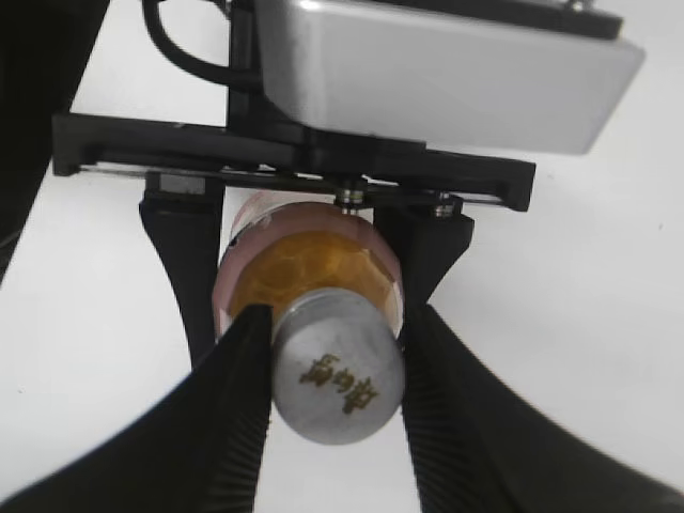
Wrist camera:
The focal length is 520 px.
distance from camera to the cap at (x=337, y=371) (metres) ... 0.111
